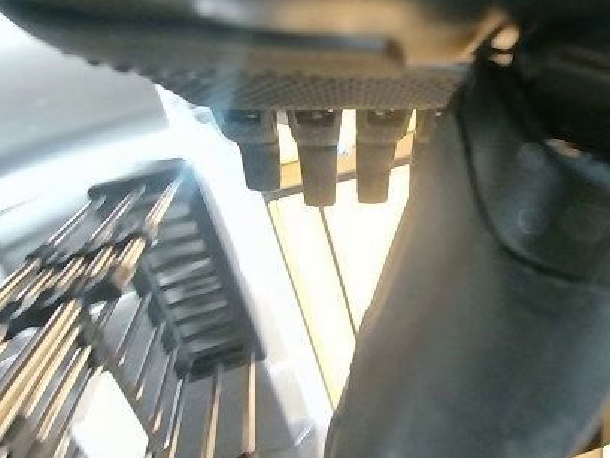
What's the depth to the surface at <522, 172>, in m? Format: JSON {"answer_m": 0.04}
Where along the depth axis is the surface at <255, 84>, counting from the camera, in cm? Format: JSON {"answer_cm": 7}
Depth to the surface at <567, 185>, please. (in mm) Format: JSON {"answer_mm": 42}
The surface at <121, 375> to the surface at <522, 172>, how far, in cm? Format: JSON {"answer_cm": 33}
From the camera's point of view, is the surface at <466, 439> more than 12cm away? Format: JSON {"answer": false}
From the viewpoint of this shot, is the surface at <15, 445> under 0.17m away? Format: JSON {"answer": false}
